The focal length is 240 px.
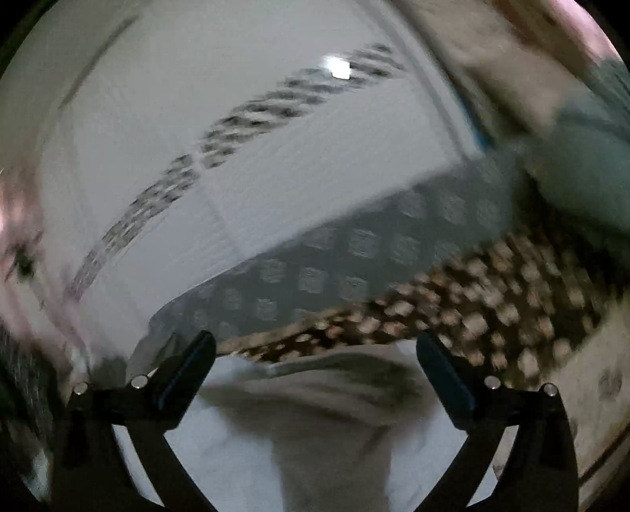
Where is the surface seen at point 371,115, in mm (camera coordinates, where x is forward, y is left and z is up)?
(784, -209, 525)

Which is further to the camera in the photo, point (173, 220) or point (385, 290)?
point (173, 220)

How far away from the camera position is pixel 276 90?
77.6 cm

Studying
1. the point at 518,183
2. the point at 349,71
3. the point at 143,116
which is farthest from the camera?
the point at 143,116

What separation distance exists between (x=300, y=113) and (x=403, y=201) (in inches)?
20.23

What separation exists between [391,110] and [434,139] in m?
0.200

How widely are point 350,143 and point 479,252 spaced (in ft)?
1.909

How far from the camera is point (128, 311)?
4.062ft

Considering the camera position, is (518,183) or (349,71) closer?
(518,183)

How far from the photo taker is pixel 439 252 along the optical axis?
60.5 centimetres

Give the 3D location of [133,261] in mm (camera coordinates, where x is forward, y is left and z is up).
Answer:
(1115, 1035, -29)

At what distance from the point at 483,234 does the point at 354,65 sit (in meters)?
0.758

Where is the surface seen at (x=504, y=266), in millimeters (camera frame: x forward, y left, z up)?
(448, -447, -22)

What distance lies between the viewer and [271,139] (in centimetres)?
84.2

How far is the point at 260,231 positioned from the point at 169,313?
1.713 ft

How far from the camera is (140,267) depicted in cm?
112.3

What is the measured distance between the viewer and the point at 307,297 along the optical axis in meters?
0.712

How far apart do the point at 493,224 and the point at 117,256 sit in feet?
5.869

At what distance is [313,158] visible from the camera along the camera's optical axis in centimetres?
85.8

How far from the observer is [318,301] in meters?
0.705

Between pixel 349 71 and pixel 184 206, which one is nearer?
pixel 349 71

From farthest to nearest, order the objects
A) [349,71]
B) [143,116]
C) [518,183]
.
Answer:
1. [143,116]
2. [349,71]
3. [518,183]

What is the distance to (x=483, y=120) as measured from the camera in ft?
2.709
